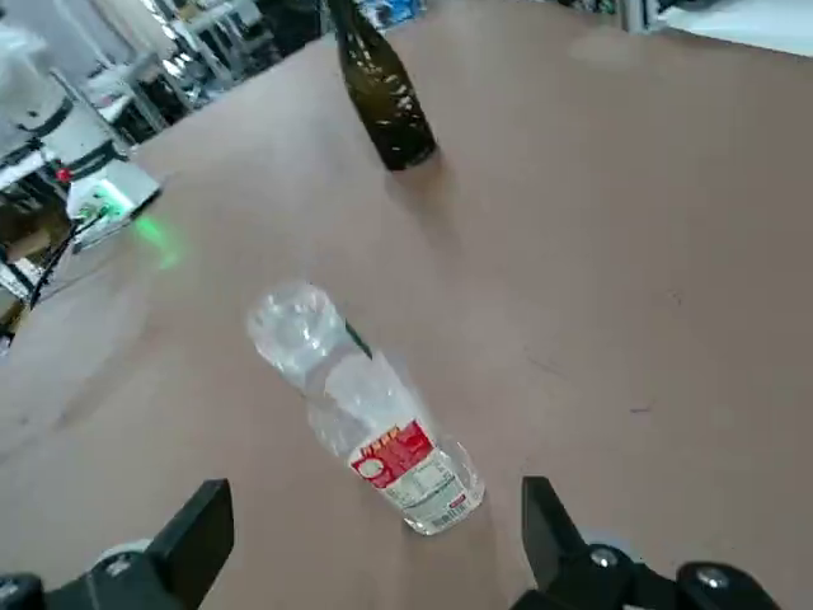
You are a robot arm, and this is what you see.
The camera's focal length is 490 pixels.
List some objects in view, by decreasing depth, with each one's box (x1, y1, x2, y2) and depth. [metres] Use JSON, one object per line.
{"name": "dark green glass bottle", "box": [328, 0, 437, 170], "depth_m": 0.644}
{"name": "clear plastic bottle", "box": [248, 282, 484, 535], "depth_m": 0.256}

